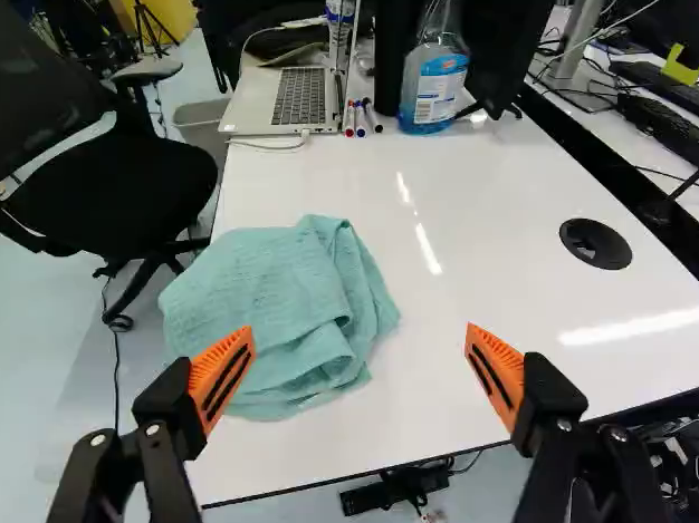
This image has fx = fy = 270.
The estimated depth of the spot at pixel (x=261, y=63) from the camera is 722 mm.
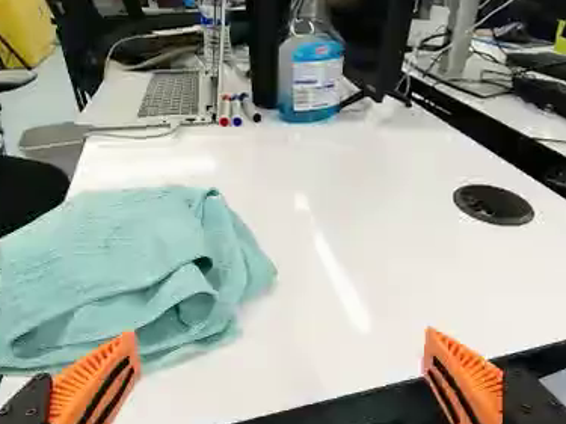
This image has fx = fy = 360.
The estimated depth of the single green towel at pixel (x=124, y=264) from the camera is 287 mm.
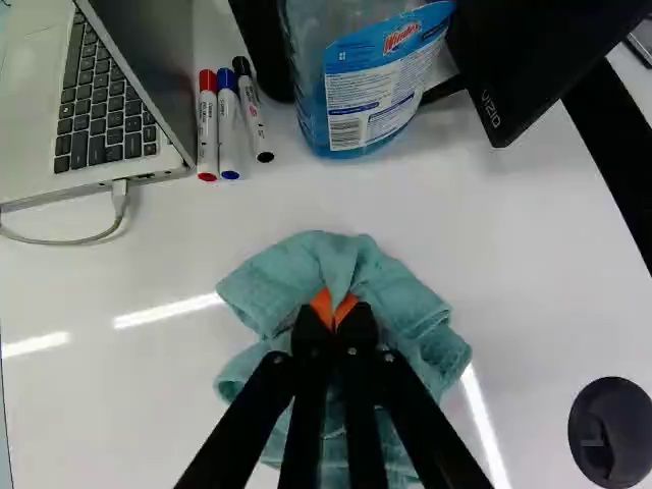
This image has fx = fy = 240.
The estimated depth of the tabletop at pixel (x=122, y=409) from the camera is 197 mm.
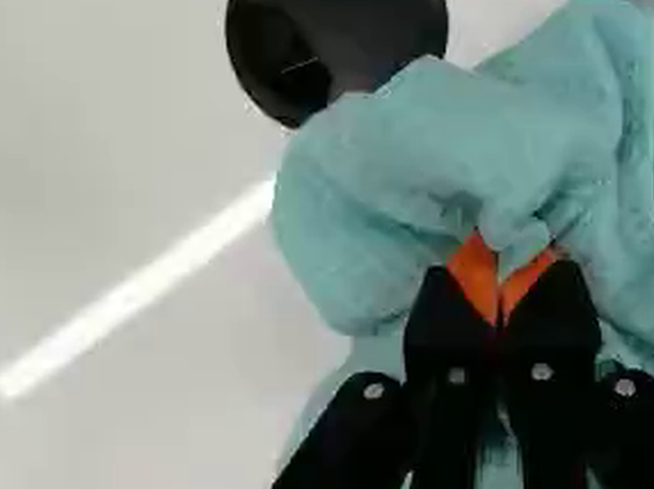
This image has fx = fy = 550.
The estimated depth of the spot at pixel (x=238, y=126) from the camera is 235 mm.
